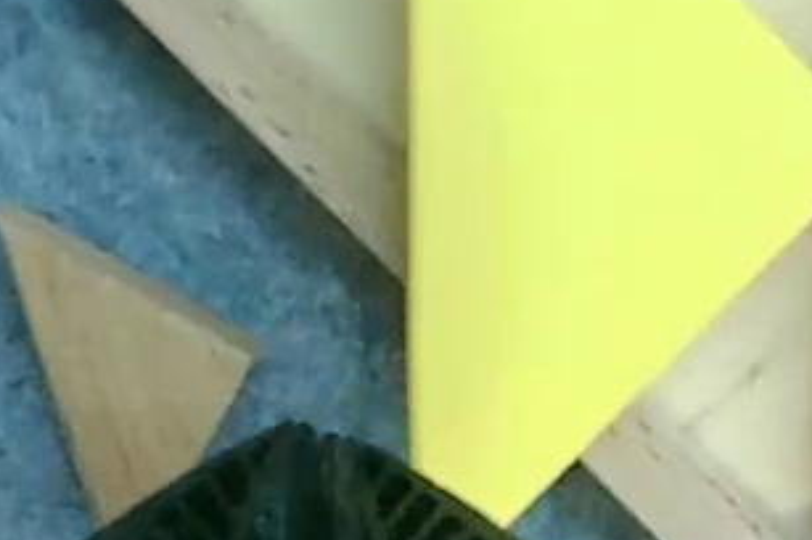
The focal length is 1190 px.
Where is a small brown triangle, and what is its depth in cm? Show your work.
Pixel: (128, 356)
Edges: (43, 368), (210, 315)
Apparent size = √((210 - 43)² + (368 - 315)²) = 175 px
Physical size ≈ 2.0 cm
Depth = focal length · physical size / apparent size = 1190 · 2.0 / 175 = 13.6 cm
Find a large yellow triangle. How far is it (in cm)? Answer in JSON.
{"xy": [572, 168], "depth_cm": 12.3}
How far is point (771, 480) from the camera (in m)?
0.136
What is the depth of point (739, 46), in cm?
12.0
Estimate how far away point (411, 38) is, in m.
0.122
